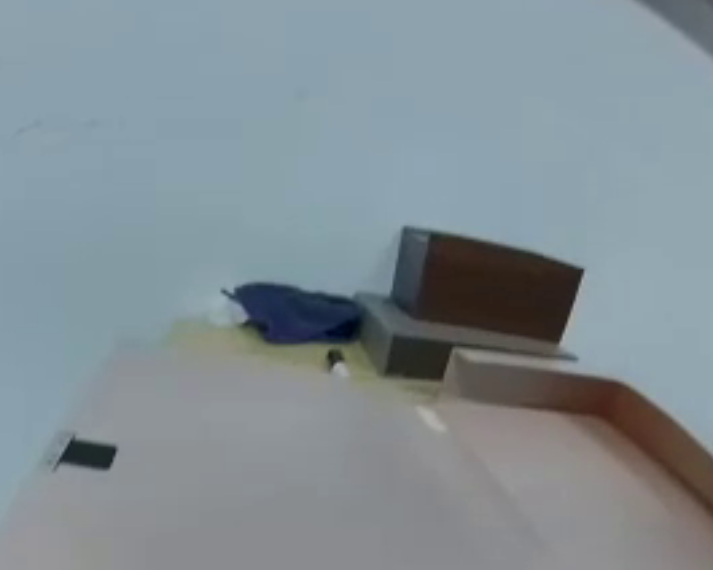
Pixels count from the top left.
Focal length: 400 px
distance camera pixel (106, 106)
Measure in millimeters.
486
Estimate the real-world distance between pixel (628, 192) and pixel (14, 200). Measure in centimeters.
90.3
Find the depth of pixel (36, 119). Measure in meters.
0.467
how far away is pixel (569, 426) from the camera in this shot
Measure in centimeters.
37.1
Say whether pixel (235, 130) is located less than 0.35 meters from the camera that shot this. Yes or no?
no
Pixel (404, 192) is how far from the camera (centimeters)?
58.3
